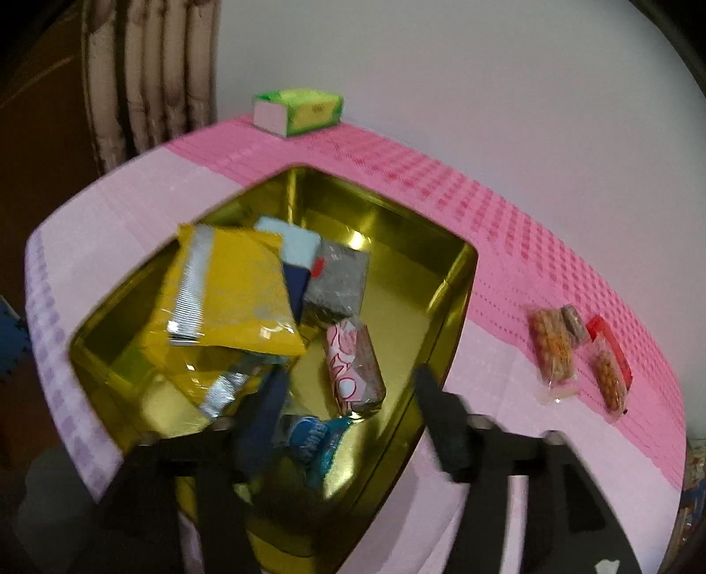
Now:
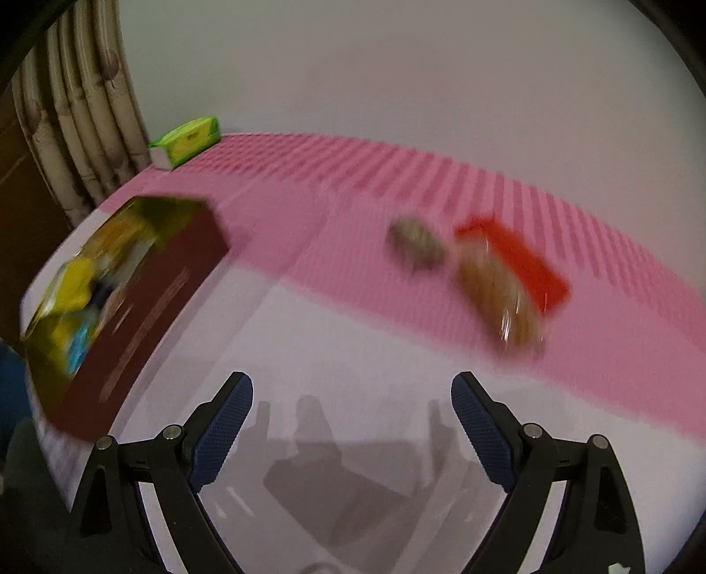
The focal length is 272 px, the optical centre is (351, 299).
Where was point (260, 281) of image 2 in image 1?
[497, 344]
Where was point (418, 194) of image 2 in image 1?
[560, 280]
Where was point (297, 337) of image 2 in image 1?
[536, 401]
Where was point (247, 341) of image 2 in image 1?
[506, 404]
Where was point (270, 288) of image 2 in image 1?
[508, 352]
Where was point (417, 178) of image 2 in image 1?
[553, 261]
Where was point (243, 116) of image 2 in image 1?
[372, 111]
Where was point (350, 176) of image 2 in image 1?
[513, 242]
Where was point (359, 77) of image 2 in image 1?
[522, 142]
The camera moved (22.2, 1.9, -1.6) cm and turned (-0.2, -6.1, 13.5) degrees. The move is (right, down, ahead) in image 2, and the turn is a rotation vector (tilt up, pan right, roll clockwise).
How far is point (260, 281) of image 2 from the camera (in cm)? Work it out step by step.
In image 1: (497, 344)
Lens distortion: too large to triangulate
Depth ≈ 20.6 cm
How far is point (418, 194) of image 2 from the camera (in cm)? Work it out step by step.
In image 1: (560, 280)
Lens distortion: too large to triangulate
Depth ≈ 27.1 cm
